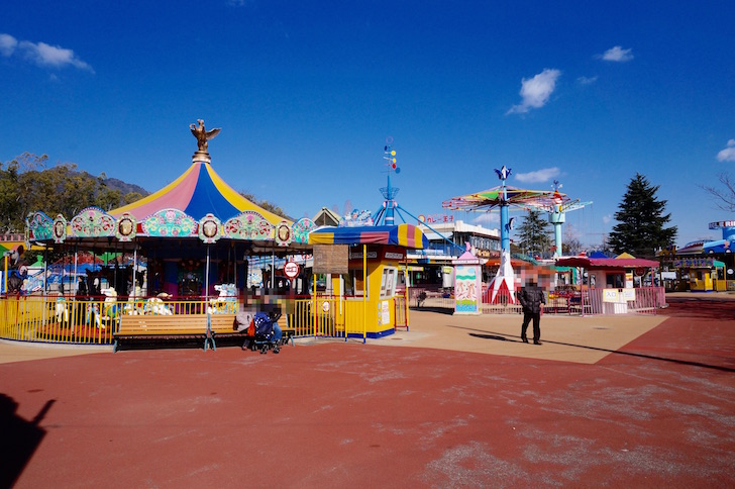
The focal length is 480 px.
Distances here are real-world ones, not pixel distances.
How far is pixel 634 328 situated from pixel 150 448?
1524 cm

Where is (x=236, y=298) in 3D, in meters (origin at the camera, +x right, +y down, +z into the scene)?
(-3.62, 1.50, 13.24)

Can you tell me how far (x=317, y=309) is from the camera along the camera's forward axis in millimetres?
13453

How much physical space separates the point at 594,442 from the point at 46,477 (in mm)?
5393

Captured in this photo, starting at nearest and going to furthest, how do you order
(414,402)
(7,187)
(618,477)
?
(618,477), (414,402), (7,187)

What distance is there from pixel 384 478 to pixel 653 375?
6.36 meters

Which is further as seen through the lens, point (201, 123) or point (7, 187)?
point (7, 187)

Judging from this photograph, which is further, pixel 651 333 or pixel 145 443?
pixel 651 333

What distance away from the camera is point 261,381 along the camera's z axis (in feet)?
26.5

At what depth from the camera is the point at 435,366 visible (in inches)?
368

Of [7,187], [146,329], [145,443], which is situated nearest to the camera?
[145,443]

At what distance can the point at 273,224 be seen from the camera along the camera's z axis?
48.8 ft

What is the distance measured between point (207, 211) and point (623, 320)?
15.8 metres

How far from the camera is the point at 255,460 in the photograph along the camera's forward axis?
15.4 ft

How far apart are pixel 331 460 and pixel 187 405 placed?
2884mm

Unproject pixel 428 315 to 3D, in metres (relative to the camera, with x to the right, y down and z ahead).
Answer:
(2.79, 3.25, 21.84)

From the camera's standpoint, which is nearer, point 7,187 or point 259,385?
point 259,385

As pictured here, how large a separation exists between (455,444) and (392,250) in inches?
363

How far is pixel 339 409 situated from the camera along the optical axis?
252 inches

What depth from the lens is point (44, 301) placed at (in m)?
12.4

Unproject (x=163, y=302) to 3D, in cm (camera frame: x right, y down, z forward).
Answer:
(-535, 152, 1252)

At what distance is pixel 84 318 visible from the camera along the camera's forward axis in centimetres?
1449

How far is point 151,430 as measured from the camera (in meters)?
5.59
